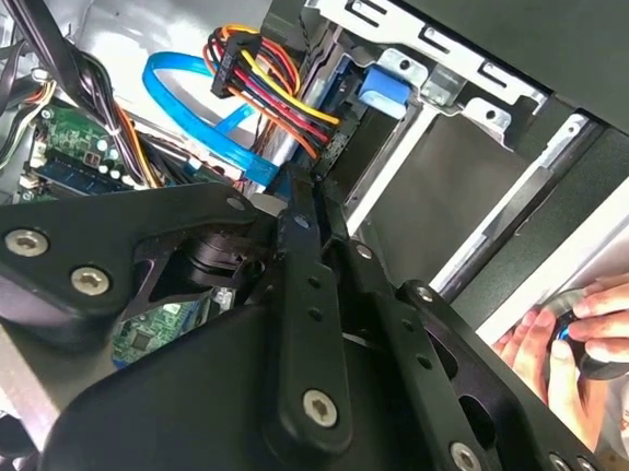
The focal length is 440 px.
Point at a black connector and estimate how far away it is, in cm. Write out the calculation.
Pixel: (241, 42)
Edges: (218, 96), (249, 33)
Size in pixels = √((249 - 218)² + (96 - 33)²) = 70 px
Real size ≈ 2.5 cm
Distance from the camera = focal length × real size / size in pixels = 440 × 2.5 / 70 = 15.7 cm
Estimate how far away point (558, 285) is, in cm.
37.8
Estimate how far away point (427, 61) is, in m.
0.143
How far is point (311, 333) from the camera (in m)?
0.076
